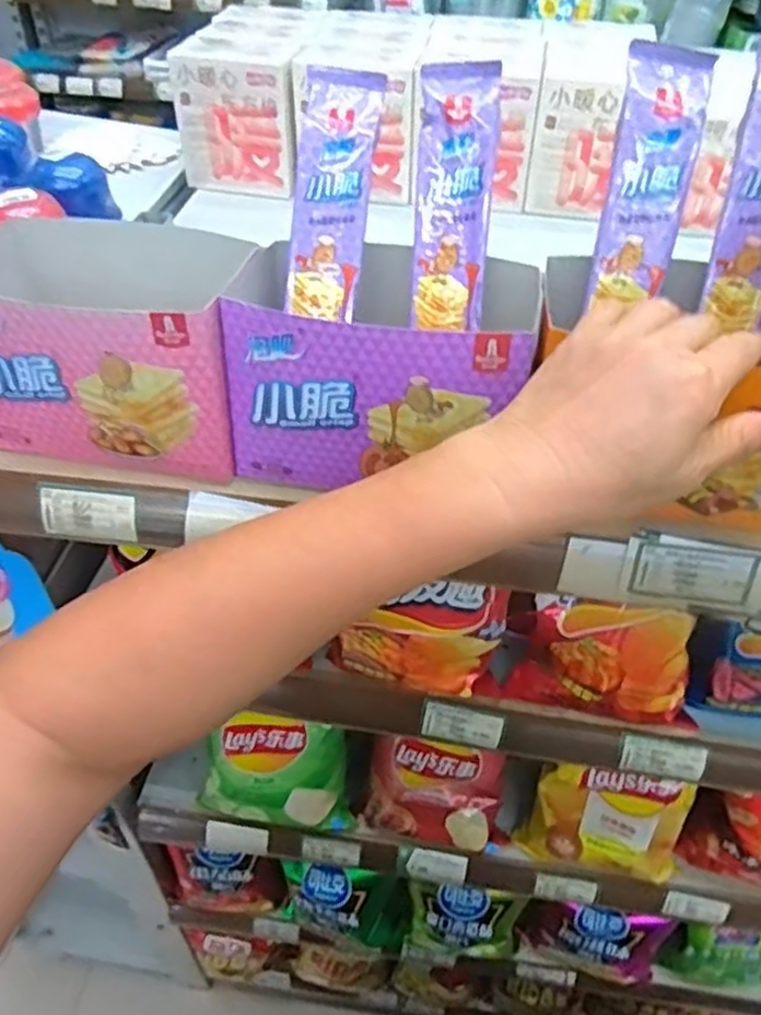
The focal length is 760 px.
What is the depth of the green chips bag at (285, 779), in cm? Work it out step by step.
Endpoints: (207, 774), (346, 773)
True size: about 13.6 cm
Apparent size = sqrt((346 - 207)^2 + (774 - 773)^2) = 139 px
Depth = focal length * true size / apparent size = 760 * 13.6 / 139 = 74.4 cm
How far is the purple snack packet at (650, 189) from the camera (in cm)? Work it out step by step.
Endpoints: (674, 46), (629, 302)
True size: about 13.6 cm
Apparent size = sqrt((674 - 629)^2 + (302 - 46)^2) = 260 px
Depth = focal length * true size / apparent size = 760 * 13.6 / 260 = 39.8 cm
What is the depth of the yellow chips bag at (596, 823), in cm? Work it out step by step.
Endpoints: (533, 805), (680, 834)
True size: about 14.1 cm
Apparent size = sqrt((680 - 533)^2 + (834 - 805)^2) = 150 px
Depth = focal length * true size / apparent size = 760 * 14.1 / 150 = 71.4 cm
